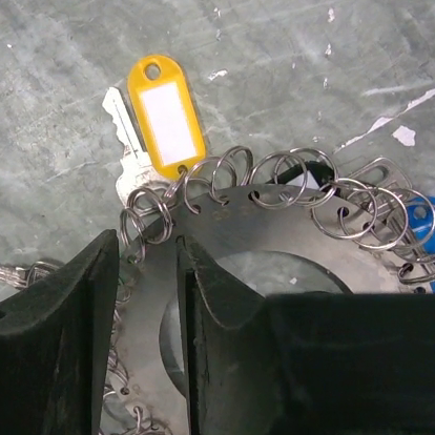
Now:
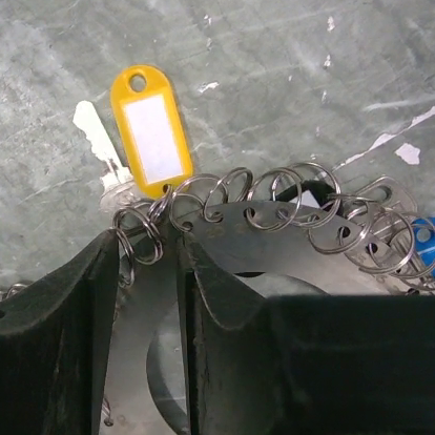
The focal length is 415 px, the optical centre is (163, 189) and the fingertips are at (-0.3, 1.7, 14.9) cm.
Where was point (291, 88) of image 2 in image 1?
[295, 75]
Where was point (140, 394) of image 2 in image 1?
[153, 365]
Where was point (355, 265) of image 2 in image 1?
[354, 242]
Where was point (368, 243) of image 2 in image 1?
[365, 221]
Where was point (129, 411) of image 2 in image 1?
[143, 380]
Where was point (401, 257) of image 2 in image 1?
[397, 234]
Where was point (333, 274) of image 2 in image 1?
[333, 252]
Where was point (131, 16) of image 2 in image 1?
[146, 9]
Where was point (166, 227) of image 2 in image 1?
[176, 210]
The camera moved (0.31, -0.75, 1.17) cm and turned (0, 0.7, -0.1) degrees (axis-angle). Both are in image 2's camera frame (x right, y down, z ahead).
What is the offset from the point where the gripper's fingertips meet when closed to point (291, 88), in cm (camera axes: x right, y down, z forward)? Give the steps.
In image 1: (295, 75)
Lens distortion: small
Without the rotation = (295, 75) rotated by (0, -0.7, 0.1) degrees = (290, 76)
Parallax in y = 76 - 88 = -12 px
Pixels from centre = 76 - 189 = -113 px
Depth = (focal length * move down - pixels from centre * move ahead) / parallax = (415 * (-0.75) - (-113) * 1.17) / (-12) = (-311.25 - (-132.21)) / (-12) = -179.04 / (-12) = 14.9 cm
Right of the camera = (x - centre x) * depth / focal length = (291 - 163) * 14.9 / 415 = 4.6 cm
Down from the camera = (y - centre y) * depth / focal length = (88 - 189) * 14.9 / 415 = -3.6 cm
Offset = (right, down, depth) - fingertips = (4.6, -3.6, 14.9) - (-0.3, 1.7, 14.9) = (4.9, -5.3, 0.0) cm
Between the fingers? no
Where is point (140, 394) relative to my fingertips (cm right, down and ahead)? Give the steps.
In image 1: (153, 365)
Lens distortion: small
Without the rotation = (153, 365) rotated by (0, -0.7, 0.1) degrees = (148, 365)
Parallax in y = 365 - 394 = -29 px
Pixels from centre = 365 - 189 = 176 px
Depth = (focal length * move down - pixels from centre * move ahead) / parallax = (415 * (-0.75) - 176 * 1.17) / (-29) = (-311.25 - 205.92) / (-29) = -517.17 / (-29) = 17.8 cm
Right of the camera = (x - centre x) * depth / focal length = (140 - 163) * 17.8 / 415 = -1.0 cm
Down from the camera = (y - centre y) * depth / focal length = (394 - 189) * 17.8 / 415 = 8.8 cm
Offset = (right, down, depth) - fingertips = (-1.0, 8.8, 17.8) - (-0.3, 1.7, 14.9) = (-0.7, 7.1, 2.9) cm
Between the fingers? no
